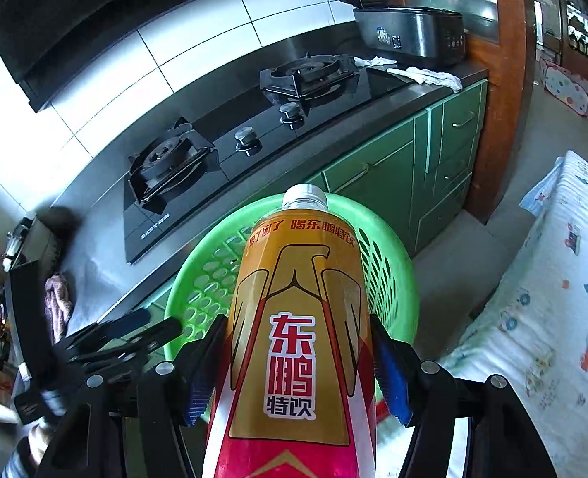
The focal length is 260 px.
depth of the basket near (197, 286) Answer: 30.1 cm
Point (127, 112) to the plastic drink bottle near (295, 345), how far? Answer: 82.1 cm
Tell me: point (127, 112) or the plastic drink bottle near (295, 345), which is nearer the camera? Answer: the plastic drink bottle near (295, 345)
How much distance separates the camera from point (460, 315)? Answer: 82.0 cm
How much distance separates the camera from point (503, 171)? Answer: 73.9 cm
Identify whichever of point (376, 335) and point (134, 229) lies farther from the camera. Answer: point (134, 229)
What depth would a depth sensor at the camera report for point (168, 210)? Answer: 43.1 cm
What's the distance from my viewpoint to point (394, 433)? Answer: 14.9 cm
